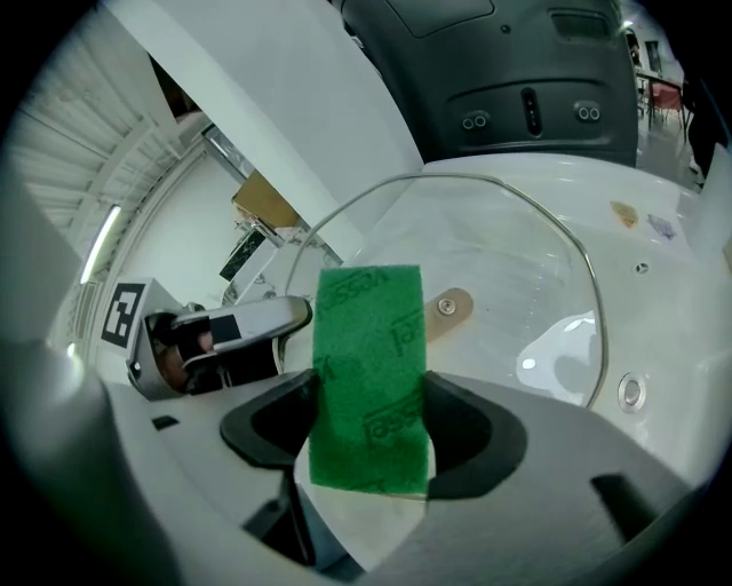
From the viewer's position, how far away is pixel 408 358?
90 mm

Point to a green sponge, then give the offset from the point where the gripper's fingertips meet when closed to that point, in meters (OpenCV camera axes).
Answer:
(368, 367), offset (0.008, -0.009, -0.017)

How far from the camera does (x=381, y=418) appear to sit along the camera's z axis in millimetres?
82

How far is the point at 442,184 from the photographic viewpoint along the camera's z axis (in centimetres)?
25.1

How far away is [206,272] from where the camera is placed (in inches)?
98.55

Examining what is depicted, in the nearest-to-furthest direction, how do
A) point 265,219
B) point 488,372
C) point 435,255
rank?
point 488,372
point 435,255
point 265,219

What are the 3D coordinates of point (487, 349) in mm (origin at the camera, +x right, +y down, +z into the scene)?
(128, 65, 156)

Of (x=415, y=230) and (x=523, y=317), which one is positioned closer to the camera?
(x=523, y=317)

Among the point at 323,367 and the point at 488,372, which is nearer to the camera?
the point at 323,367

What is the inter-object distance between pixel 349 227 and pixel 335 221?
0.036 m

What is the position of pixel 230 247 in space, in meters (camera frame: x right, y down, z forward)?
(-2.449, -0.725, 2.578)

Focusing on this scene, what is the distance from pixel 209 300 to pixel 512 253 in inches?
165.12

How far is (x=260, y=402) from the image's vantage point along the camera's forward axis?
0.052 m

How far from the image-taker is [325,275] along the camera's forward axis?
0.101 meters

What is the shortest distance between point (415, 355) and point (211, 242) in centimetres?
363.2

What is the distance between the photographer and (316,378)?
0.086m

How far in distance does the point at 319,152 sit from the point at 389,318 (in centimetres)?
25.0

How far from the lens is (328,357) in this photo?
0.091 m
